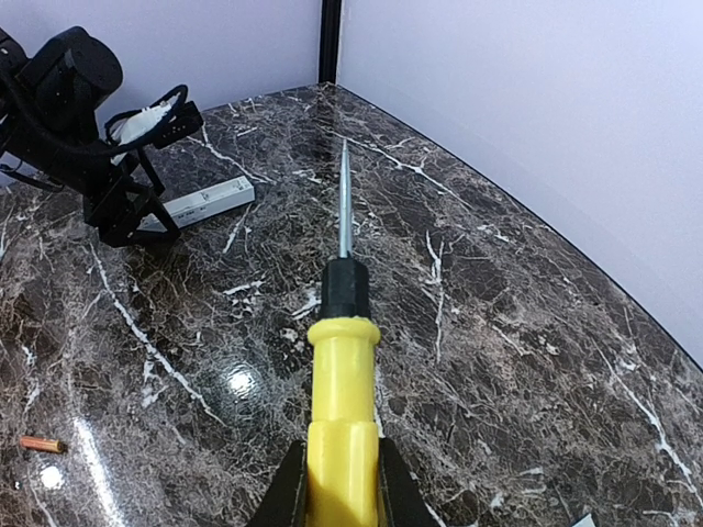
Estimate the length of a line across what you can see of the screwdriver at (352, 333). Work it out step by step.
Real span ≈ 1.8 cm
Edge pixels: (307, 333), (379, 333)
Span in the image = 379 − 307 = 72 px
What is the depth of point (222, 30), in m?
0.585
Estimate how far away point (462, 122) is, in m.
0.554
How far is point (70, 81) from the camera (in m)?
0.204
